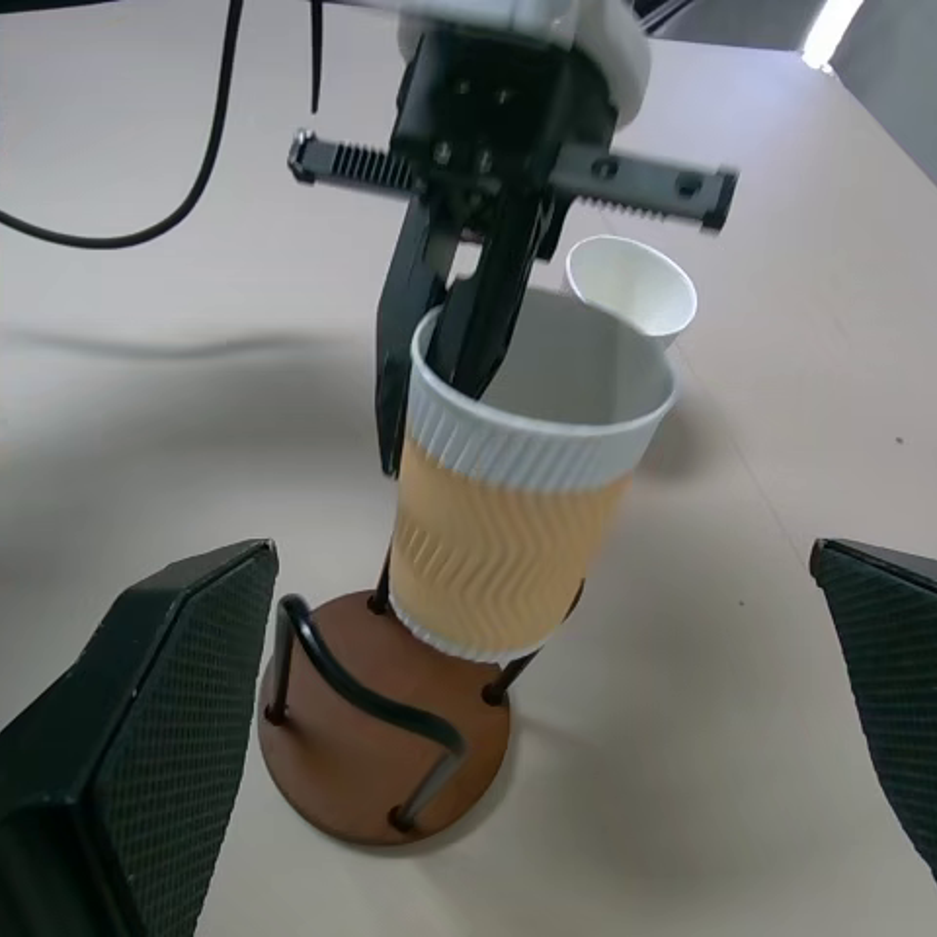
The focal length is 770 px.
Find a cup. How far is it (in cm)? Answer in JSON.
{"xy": [512, 479], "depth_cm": 17.2}
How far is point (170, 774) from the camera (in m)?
0.069
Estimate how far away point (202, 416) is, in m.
0.383
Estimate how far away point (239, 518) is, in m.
0.357
